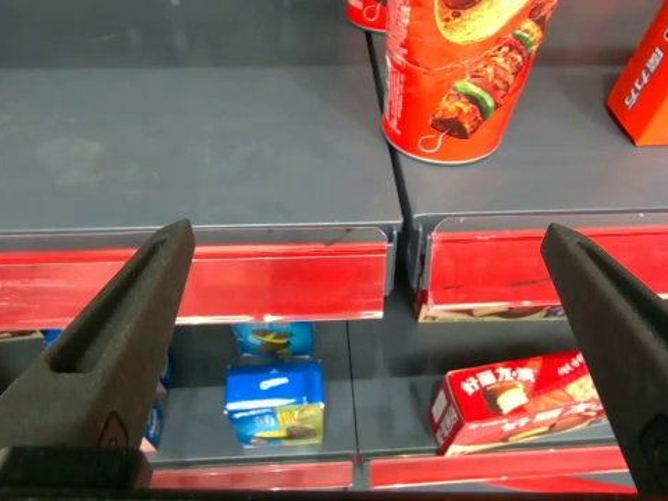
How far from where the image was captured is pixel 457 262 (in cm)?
20.9

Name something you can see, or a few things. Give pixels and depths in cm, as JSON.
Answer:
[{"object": "red chip can", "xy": [454, 77], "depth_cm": 19.9}]

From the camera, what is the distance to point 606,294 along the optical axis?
0.094m

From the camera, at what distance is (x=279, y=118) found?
255 mm

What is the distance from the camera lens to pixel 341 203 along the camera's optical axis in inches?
8.50

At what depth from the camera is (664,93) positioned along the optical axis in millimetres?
220

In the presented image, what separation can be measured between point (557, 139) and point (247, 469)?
451 millimetres

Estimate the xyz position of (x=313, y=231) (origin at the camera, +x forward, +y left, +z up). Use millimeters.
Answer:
(207, 9, 9)

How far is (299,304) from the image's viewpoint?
214mm

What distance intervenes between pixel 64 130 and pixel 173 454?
382 millimetres

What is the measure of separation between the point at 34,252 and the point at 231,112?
12.3 centimetres

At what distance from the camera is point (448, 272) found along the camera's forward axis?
21.1 centimetres

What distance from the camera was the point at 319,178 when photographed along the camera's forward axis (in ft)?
0.743

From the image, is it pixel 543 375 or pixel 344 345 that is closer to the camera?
pixel 543 375

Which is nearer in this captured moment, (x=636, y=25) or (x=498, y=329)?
(x=636, y=25)

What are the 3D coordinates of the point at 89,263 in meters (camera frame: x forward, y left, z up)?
(0.202, 0.108, -0.006)

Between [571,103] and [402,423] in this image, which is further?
[402,423]

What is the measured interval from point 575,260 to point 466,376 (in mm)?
378
